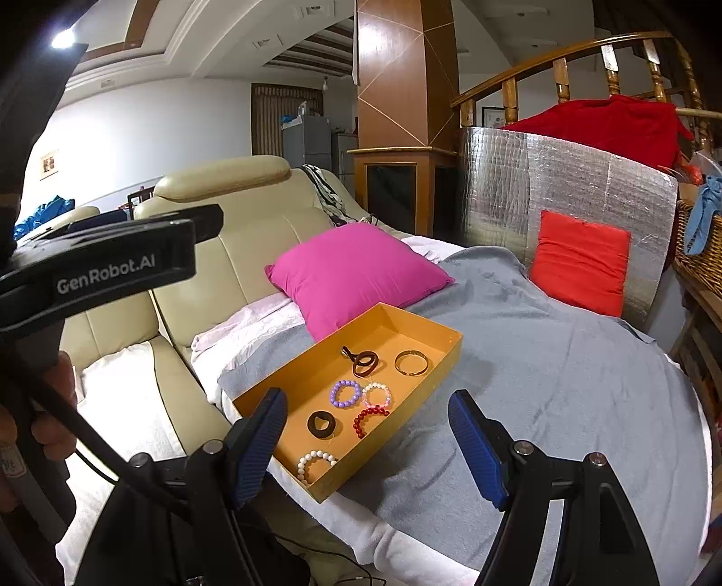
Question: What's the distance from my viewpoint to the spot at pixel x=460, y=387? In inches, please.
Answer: 18.0

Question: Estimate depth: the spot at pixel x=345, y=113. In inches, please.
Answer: 178.8

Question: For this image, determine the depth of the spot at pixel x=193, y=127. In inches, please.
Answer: 107.3

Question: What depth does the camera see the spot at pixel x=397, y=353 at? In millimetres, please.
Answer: 534

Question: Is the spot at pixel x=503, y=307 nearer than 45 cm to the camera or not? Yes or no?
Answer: No

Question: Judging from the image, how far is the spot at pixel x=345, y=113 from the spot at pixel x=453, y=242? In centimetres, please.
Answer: 508.3

